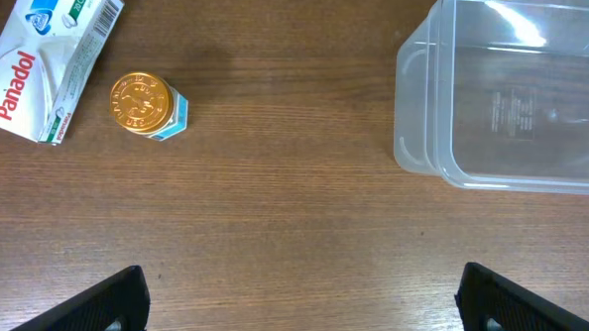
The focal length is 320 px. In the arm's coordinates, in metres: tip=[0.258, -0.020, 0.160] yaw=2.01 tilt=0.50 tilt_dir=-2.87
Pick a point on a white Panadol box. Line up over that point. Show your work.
White Panadol box: pixel (61, 20)
Going straight down, the gripper lands at: (286, 215)
Error right in the picture ~ -0.160 m
Error up in the picture ~ 0.139 m
Picture right, in the arm's axes = (cos(yaw), sin(yaw)) = (cos(2.01), sin(2.01)) = (-0.425, 0.905)
Picture up, in the arm's axes = (-sin(yaw), cos(yaw)) = (-0.905, -0.425)
Move = error right * picture right + error up * picture up = -0.160 * (-0.425, 0.905) + 0.139 * (-0.905, -0.425) = (-0.058, -0.204) m
Goal = tip + move = (0.258, -0.020) + (-0.058, -0.204) = (0.200, -0.224) m
Distance to move = sqrt((-0.058)**2 + (-0.204)**2) = 0.212 m
Lined up before moving (within 0.02 m)? 0.212 >= 0.02, so no
